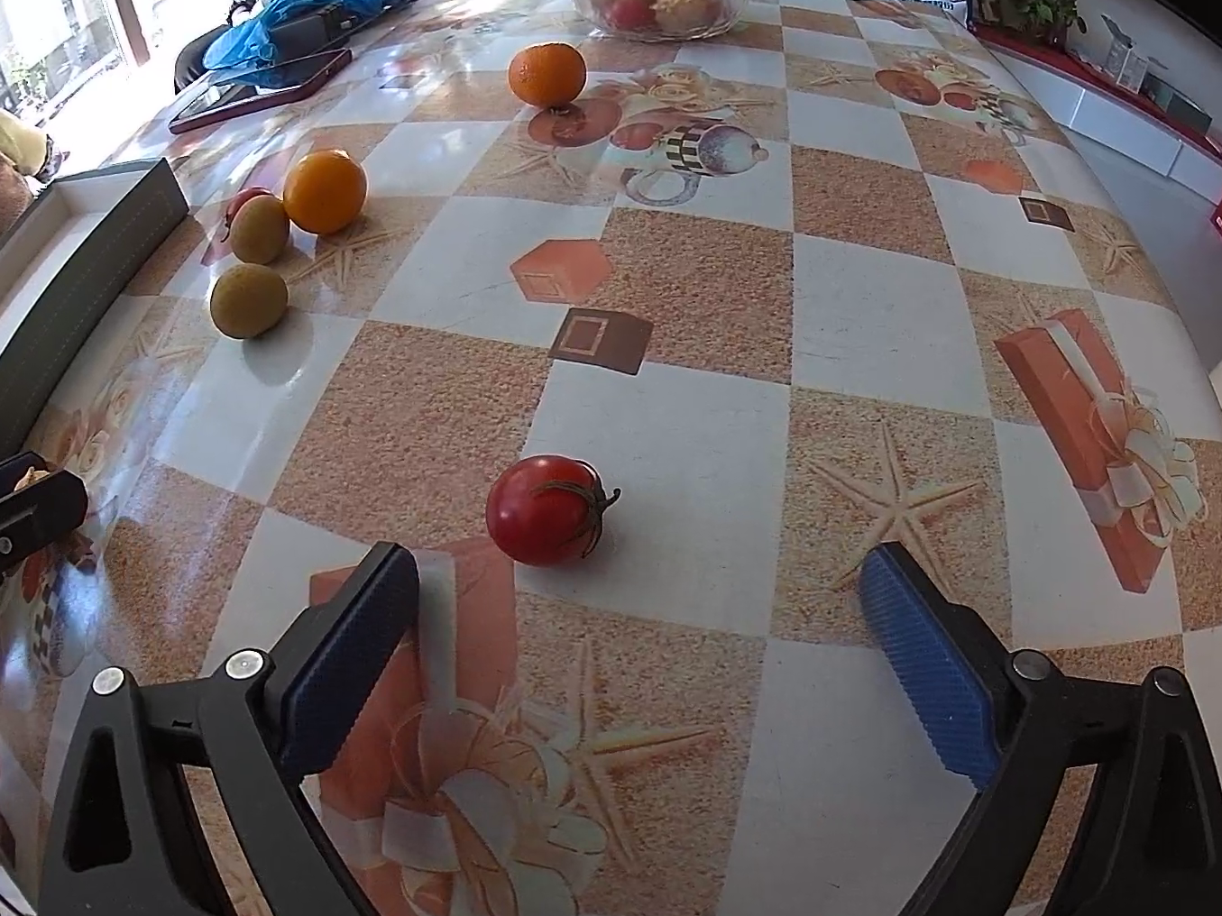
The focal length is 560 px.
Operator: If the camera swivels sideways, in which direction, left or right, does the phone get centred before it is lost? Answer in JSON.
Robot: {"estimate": "left"}
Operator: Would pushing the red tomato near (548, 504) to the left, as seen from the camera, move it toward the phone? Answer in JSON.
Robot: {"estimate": "yes"}
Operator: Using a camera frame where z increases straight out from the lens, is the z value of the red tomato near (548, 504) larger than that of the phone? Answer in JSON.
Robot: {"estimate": "no"}
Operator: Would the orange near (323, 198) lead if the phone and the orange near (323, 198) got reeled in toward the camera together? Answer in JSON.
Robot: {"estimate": "yes"}
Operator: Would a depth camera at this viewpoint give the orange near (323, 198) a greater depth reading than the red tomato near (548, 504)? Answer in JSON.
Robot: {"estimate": "yes"}
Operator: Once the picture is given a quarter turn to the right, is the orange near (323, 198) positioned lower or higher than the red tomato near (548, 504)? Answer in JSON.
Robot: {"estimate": "higher"}
